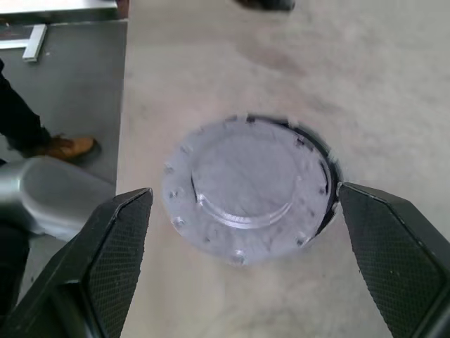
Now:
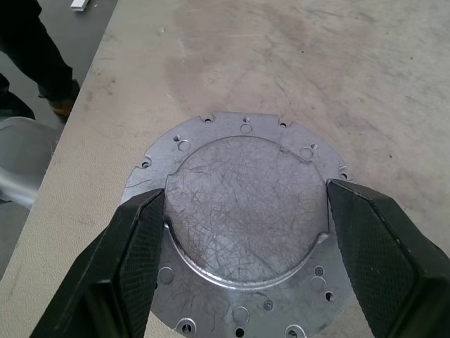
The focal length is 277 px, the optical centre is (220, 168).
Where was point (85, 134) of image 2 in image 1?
[141, 151]
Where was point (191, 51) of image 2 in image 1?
[203, 75]
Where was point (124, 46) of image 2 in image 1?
[147, 80]
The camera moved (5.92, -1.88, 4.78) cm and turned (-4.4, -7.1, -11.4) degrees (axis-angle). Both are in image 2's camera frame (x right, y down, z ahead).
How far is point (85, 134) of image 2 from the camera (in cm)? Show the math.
Same point in image 1: (141, 151)
Lens distortion: small
With the camera's turn undone = (141, 151) rotated by (4.4, 7.1, 11.4) degrees = (183, 119)
Parallax in x = 183 - 85 = 98 px
Pixels from centre = 183 - 220 = -37 px
Depth = (focal length * move right - pixels from centre * move ahead) / parallax = (277 * 5.92 - (-37) * 4.78) / 98 = (1639.84 - (-176.86)) / 98 = 1816.7 / 98 = 18.5 cm
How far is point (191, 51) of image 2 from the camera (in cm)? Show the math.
Same point in image 1: (203, 75)
Lens distortion: small
With the camera's turn undone = (203, 75) rotated by (4.4, 7.1, 11.4) degrees = (259, 52)
Parallax in x = 259 - 191 = 68 px
Pixels from centre = 259 - 220 = 39 px
Depth = (focal length * move right - pixels from centre * move ahead) / parallax = (277 * 5.92 - 39 * 4.78) / 68 = (1639.84 - 186.42) / 68 = 1453.42 / 68 = 21.4 cm
